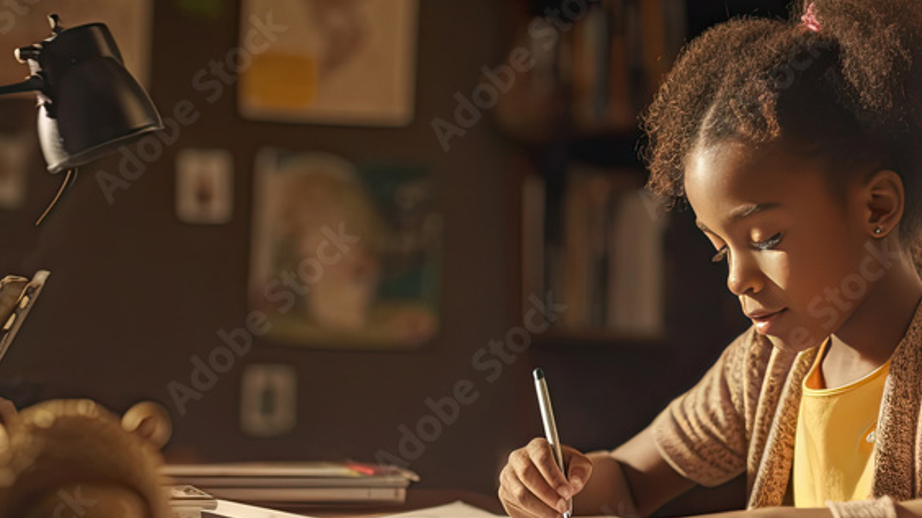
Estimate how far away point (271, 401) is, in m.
2.795
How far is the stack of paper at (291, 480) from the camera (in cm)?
140.2
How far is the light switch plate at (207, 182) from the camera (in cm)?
275.6
